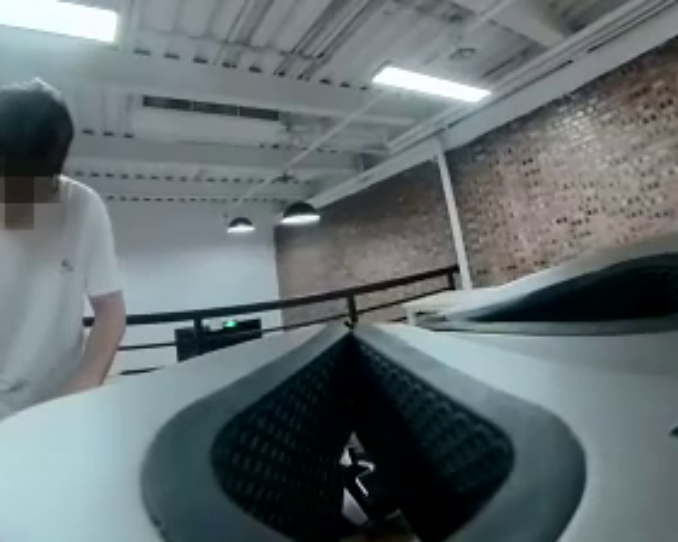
The distance from the camera to the brick wall seen at 671,131 is 2.26 m.
Along the viewing axis, point 330,54 lies beyond point 54,64 by 0.75 m.
The estimated depth of point 512,25 from the camera is 2.09 m.
From the lens, point 253,1 is about 1.99 m away.
